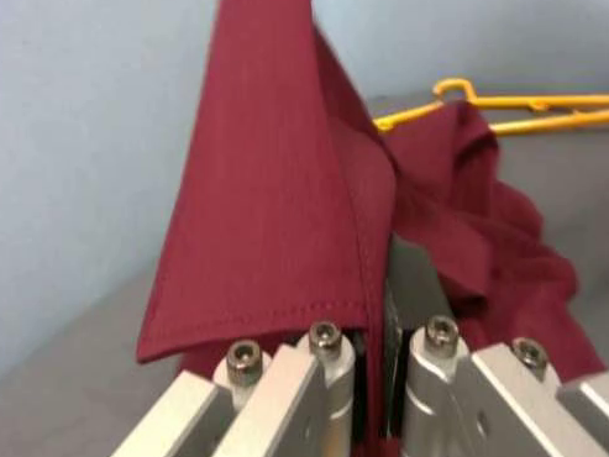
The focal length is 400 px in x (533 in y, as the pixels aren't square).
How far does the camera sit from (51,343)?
446 millimetres

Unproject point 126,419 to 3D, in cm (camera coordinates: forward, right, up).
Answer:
(32.9, -14.8, -11.9)

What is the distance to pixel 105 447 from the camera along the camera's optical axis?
0.312 meters

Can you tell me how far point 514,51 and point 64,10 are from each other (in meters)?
0.644

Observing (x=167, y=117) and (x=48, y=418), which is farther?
(x=167, y=117)

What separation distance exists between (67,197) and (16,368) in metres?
0.162

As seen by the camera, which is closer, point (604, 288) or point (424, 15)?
point (604, 288)

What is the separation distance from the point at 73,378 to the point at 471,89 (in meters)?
0.632

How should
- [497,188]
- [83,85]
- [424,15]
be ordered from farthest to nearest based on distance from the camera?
[424,15] → [83,85] → [497,188]

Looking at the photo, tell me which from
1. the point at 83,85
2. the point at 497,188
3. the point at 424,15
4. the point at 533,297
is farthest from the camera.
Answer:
the point at 424,15

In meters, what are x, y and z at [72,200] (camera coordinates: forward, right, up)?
(0.508, -0.294, 0.026)

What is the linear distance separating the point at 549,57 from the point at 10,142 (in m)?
0.736

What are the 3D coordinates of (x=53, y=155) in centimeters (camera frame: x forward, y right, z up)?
(48.9, -30.5, 6.7)

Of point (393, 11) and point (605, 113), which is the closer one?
point (605, 113)

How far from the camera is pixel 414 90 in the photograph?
77.6cm

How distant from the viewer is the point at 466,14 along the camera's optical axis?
0.665 meters

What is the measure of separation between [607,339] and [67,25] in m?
0.613

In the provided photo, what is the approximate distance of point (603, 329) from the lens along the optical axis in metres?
0.308

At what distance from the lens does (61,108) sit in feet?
1.613

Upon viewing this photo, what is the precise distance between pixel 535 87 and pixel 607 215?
28.6cm

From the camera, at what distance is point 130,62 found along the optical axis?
1.796 ft

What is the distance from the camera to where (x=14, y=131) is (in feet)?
1.510

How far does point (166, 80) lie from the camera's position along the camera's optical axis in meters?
0.585
